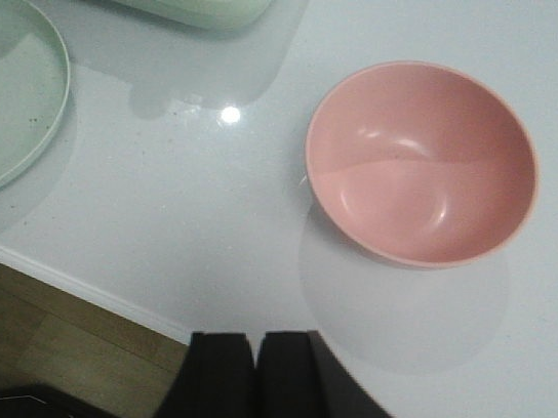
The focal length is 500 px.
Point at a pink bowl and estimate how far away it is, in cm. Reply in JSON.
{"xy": [421, 163], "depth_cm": 34.0}
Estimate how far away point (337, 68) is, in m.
0.389
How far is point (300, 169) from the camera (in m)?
0.359
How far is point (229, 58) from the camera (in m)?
0.388
